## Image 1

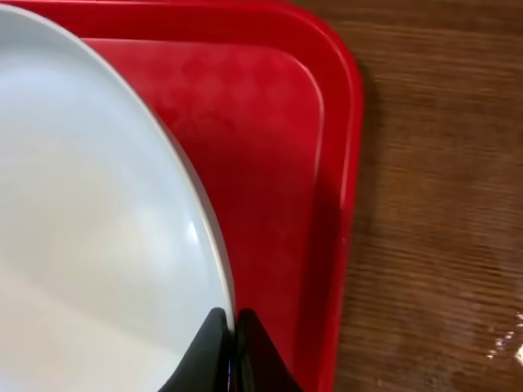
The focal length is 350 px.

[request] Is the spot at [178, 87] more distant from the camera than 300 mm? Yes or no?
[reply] no
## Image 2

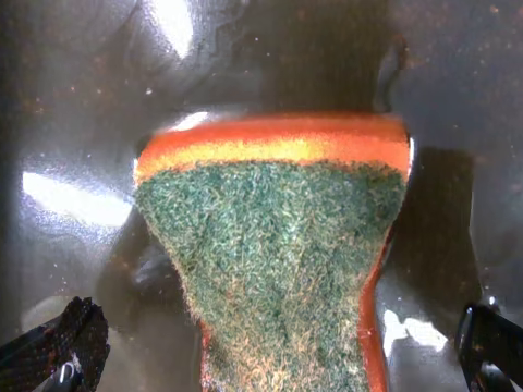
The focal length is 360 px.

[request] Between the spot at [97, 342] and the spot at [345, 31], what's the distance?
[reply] about 98 mm
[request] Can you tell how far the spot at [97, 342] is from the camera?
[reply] about 95 mm
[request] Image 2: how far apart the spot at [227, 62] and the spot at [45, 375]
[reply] about 78 mm
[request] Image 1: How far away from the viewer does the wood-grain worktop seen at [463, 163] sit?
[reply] about 161 mm
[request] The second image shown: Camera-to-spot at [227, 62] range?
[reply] about 81 mm
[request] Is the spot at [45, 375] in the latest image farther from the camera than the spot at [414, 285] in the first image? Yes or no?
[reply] no
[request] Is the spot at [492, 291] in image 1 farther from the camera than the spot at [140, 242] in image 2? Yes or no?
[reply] yes
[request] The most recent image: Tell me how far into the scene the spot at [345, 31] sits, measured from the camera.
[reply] about 75 mm
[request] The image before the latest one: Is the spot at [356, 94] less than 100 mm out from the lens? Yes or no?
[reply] no
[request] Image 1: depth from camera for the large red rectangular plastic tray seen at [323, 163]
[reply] about 163 mm
